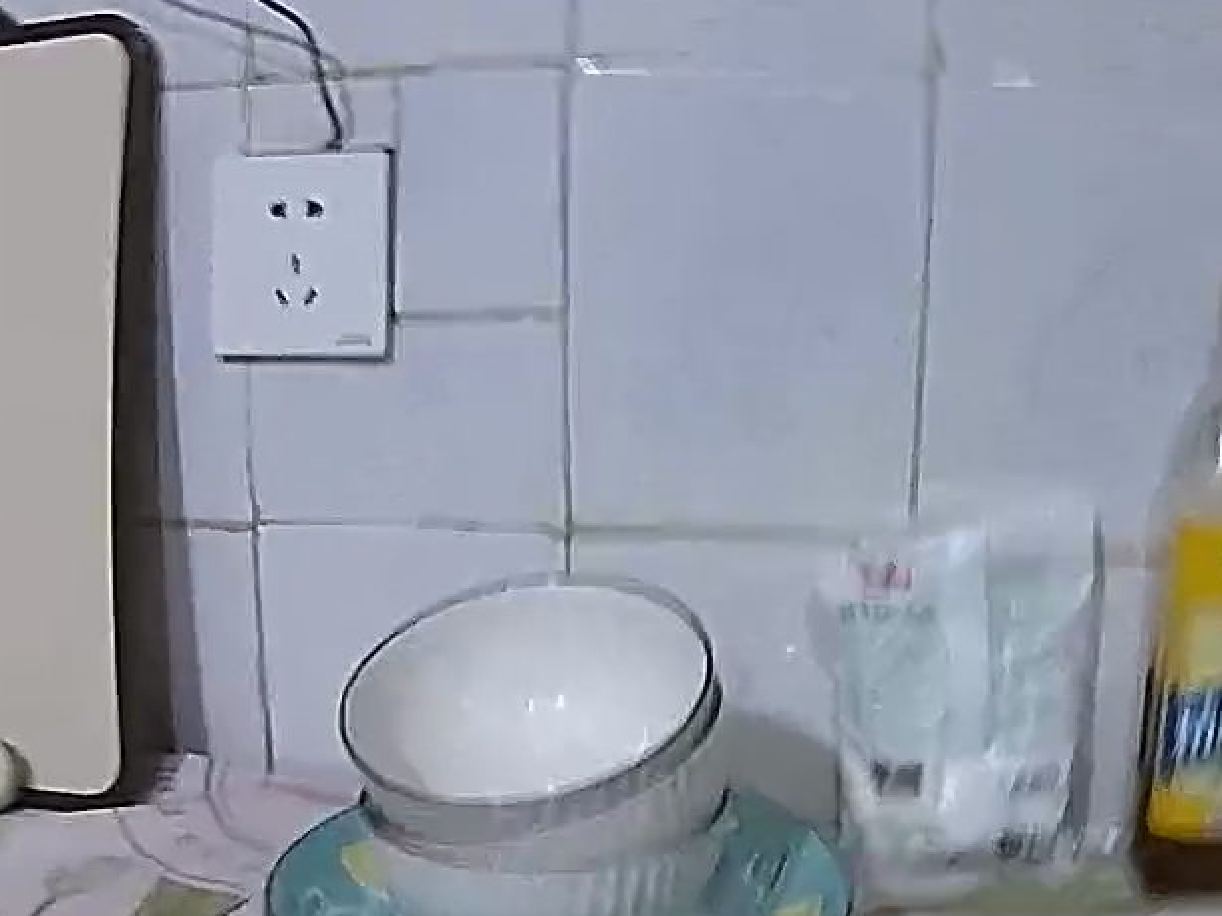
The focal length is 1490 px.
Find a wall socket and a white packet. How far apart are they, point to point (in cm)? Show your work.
Wall socket: at (295, 219), depth ≈ 61.0 cm
White packet: at (958, 632), depth ≈ 60.3 cm
Offset across the image ≈ 33.8 cm
Depth offset = 61.0 - 60.3 = 0.7 cm
Straight-line distance = √(offset across the image² + depth offset²) = √(33.8² + 0.7²) = 33.8 cm
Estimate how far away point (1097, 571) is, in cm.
61.4
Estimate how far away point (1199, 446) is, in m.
0.574
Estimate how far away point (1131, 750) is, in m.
0.637
